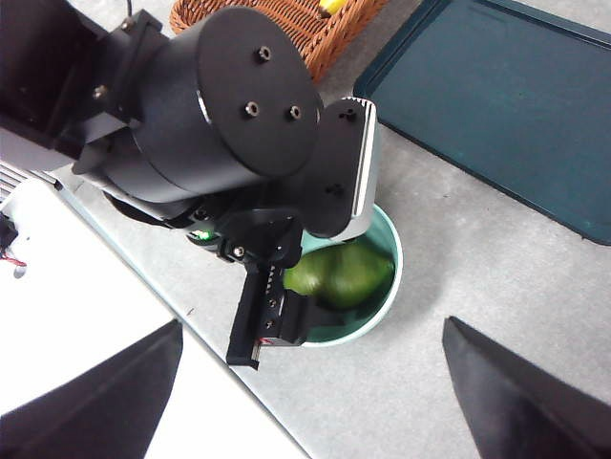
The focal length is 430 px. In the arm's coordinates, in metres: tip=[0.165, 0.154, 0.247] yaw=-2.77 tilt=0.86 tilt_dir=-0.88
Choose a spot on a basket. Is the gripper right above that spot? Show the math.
Basket: at (321, 38)
Spot straight below the gripper: (415, 391)
Offset right in the image ≈ -0.046 m
Offset up in the image ≈ 0.284 m
Image right, in the arm's axes = (cos(yaw), sin(yaw)) = (cos(-2.77), sin(-2.77)) = (-0.932, -0.363)
Image up, in the arm's axes = (-sin(yaw), cos(yaw)) = (0.363, -0.932)
Move = offset right · image right + offset up · image up = -0.046 · (-0.932, -0.363) + 0.284 · (0.363, -0.932) = (0.146, -0.248) m
New position = tip + move = (0.165, 0.154) + (0.146, -0.248) = (0.311, -0.094) m
Distance to move = √(0.146² + (-0.248)²) = 0.288 m
Lined up (within 0.02 m)? 0.288 ≥ 0.02, so no
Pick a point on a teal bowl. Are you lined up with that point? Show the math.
Teal bowl: at (383, 236)
Spot straight below the gripper: (415, 391)
Offset right in the image ≈ -0.008 m
Offset up in the image ≈ 0.105 m
Image right, in the arm's axes = (cos(yaw), sin(yaw)) = (cos(-2.77), sin(-2.77)) = (-0.932, -0.363)
Image up, in the arm's axes = (-sin(yaw), cos(yaw)) = (0.363, -0.932)
Move = offset right · image right + offset up · image up = -0.008 · (-0.932, -0.363) + 0.105 · (0.363, -0.932) = (0.046, -0.095) m
New position = tip + move = (0.165, 0.154) + (0.046, -0.095) = (0.211, 0.059) m
Distance to move = √(0.046² + (-0.095)²) = 0.106 m
Lined up (within 0.02 m)? 0.106 ≥ 0.02, so no
